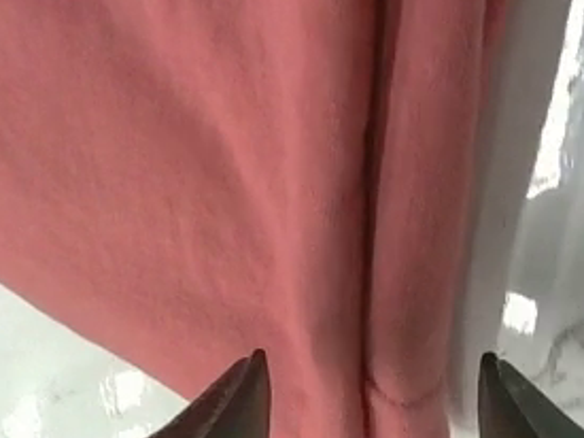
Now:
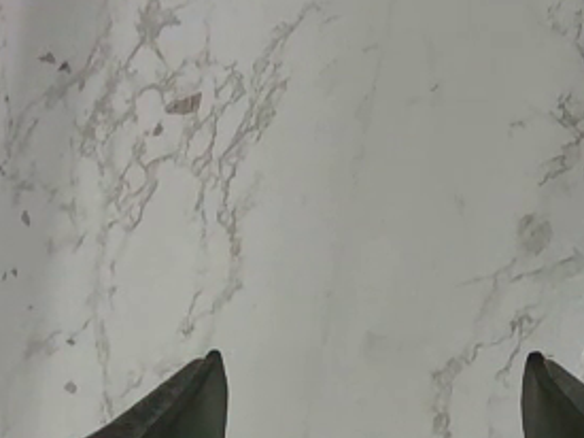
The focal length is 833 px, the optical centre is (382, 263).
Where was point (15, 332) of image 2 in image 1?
out of view
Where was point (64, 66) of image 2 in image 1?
out of view
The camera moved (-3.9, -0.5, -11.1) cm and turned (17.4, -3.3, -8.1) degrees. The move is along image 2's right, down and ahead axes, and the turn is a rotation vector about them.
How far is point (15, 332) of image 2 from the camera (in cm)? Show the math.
In image 1: out of view, so can't triangulate
Depth by eye ≈ 48.1 cm
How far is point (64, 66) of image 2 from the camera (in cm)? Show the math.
In image 1: out of view, so can't triangulate
Depth by eye ≈ 45.5 cm
